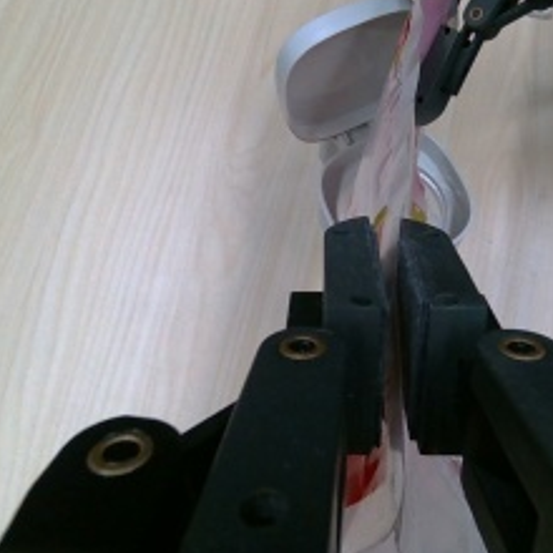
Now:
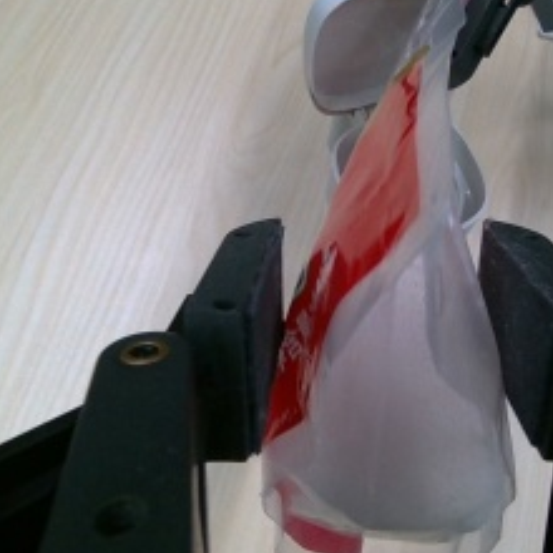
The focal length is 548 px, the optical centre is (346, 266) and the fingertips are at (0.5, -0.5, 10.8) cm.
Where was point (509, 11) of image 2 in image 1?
[473, 48]
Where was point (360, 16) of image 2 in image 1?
[331, 54]
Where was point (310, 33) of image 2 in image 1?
[281, 76]
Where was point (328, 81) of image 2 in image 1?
[307, 112]
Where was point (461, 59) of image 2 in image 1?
[428, 101]
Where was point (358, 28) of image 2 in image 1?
[331, 63]
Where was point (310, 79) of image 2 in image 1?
[287, 116]
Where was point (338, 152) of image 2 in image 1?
[322, 180]
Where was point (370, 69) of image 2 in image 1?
[353, 89]
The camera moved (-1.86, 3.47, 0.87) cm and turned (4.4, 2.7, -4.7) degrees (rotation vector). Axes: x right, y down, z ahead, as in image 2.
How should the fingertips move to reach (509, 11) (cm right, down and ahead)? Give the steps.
Match in image 1: (473, 48)
Lens distortion: small
With the camera's turn undone = (473, 48) rotated by (-4.4, -2.7, 4.7) degrees = (458, 107)
Shift in y = 107 - 11 = 96 px
Pixels from centre = 107 - 266 = -159 px
Depth = (focal length × move down - pixels from centre × move ahead) / shift = (548 × 3.47 - (-159) × 0.87) / 96 = (1901.56 - (-138.33)) / 96 = 2039.89 / 96 = 21.2 cm
Right of the camera = (x - centre x) × depth / focal length = (509 - 346) × 21.2 / 548 = 6.3 cm
Down from the camera = (y - centre y) × depth / focal length = (11 - 266) × 21.2 / 548 = -9.9 cm
Offset = (right, down, depth) - fingertips = (6.3, -9.9, 21.2) - (0.5, -0.5, 10.8) = (5.8, -9.4, 10.4) cm
Between the fingers? no
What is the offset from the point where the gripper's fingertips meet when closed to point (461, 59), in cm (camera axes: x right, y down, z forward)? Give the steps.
Match in image 1: (428, 101)
Lens distortion: small
With the camera's turn undone = (428, 101) rotated by (-4.4, -2.7, 4.7) degrees = (412, 153)
Shift in y = 153 - 59 = 94 px
Pixels from centre = 153 - 266 = -113 px
Depth = (focal length × move down - pixels from centre × move ahead) / shift = (548 × 3.47 - (-113) × 0.87) / 94 = (1901.56 - (-98.31)) / 94 = 1999.87 / 94 = 21.3 cm
Right of the camera = (x - centre x) × depth / focal length = (461 - 346) × 21.3 / 548 = 4.5 cm
Down from the camera = (y - centre y) × depth / focal length = (59 - 266) × 21.3 / 548 = -8.0 cm
Offset = (right, down, depth) - fingertips = (4.5, -8.0, 21.3) - (0.5, -0.5, 10.8) = (4.0, -7.5, 10.5) cm
Between the fingers? no
